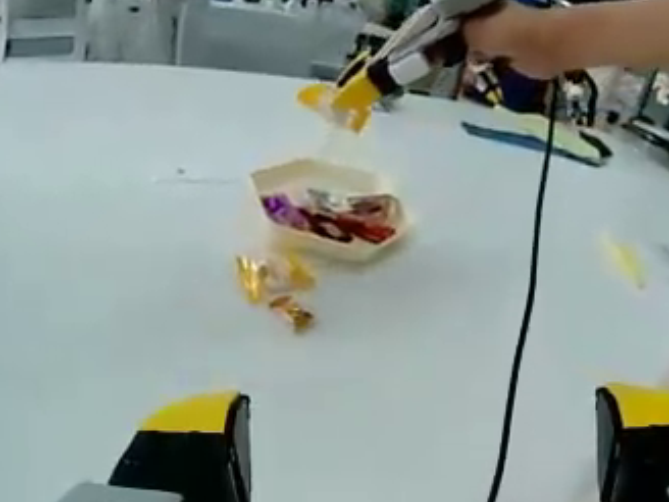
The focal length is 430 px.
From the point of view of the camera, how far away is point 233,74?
103.0 cm

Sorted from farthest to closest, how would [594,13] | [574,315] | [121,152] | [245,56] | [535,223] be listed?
[245,56] > [535,223] > [121,152] > [574,315] > [594,13]

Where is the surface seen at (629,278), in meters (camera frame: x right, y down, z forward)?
(0.466, 0.059, 0.578)

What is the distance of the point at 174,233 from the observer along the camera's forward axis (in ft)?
1.503

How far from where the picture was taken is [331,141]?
777mm

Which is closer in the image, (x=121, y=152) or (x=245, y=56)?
(x=121, y=152)

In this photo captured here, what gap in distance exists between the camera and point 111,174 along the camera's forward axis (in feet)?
1.707

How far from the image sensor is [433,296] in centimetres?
46.4

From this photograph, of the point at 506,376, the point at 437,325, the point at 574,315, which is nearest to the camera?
the point at 506,376

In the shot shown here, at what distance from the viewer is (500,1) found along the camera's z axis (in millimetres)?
289

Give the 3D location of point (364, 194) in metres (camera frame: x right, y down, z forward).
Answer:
(0.042, -0.079, 0.611)

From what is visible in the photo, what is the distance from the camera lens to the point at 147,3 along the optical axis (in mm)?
2070

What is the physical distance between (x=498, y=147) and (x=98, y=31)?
230.9 centimetres

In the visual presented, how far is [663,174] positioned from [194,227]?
1.689 meters

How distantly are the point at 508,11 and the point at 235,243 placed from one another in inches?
14.08

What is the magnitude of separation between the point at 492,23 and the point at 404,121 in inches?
28.21

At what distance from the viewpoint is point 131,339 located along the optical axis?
332 millimetres

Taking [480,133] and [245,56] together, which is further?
[245,56]

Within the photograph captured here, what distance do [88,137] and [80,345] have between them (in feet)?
1.340

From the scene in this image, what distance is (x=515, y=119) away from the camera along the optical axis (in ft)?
4.349

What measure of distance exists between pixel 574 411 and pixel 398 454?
0.605ft

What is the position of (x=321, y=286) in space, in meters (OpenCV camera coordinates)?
(-0.014, 0.037, 0.443)

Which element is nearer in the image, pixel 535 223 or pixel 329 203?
pixel 329 203
